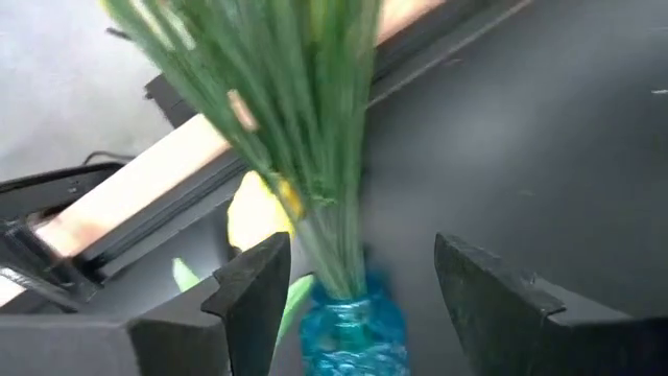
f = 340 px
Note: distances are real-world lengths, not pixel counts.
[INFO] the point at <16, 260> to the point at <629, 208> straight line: 0.31 m.
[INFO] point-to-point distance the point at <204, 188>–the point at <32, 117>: 1.26 m.
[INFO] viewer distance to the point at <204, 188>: 0.17 m.
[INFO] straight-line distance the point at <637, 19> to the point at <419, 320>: 0.19 m.
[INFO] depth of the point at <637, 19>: 0.16 m.
